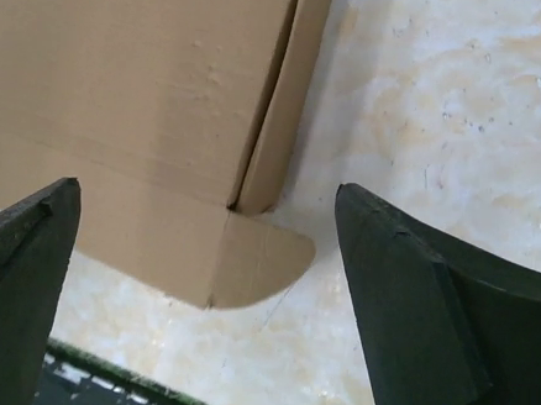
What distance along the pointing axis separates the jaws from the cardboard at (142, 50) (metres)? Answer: Still 0.162 metres.
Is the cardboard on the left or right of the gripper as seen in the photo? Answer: That's left.
